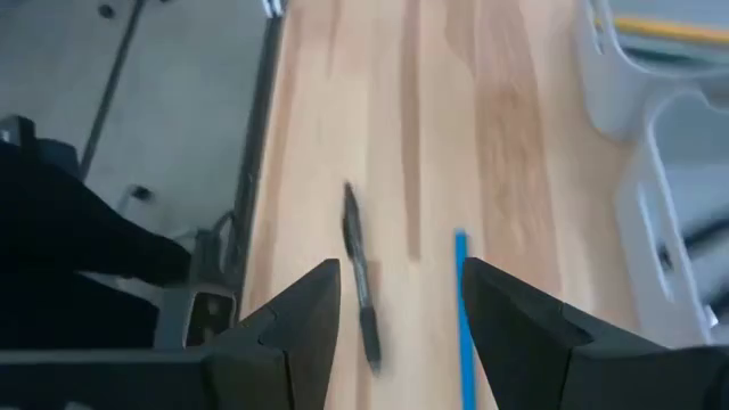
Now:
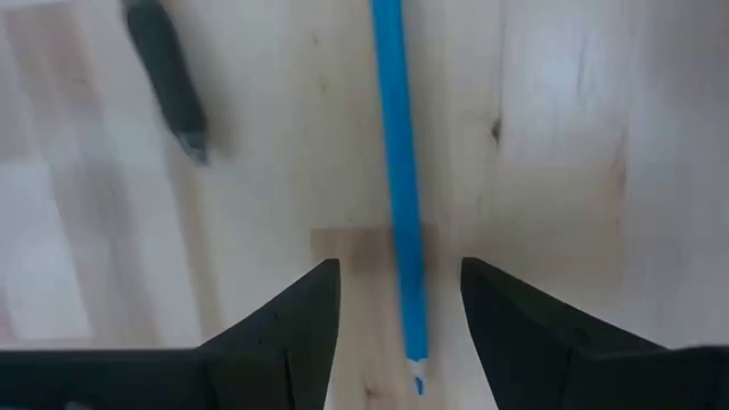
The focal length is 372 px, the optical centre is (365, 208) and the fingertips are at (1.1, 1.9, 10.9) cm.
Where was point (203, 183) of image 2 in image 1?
[374, 390]
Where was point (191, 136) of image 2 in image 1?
[375, 362]
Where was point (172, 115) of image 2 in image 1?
[370, 352]
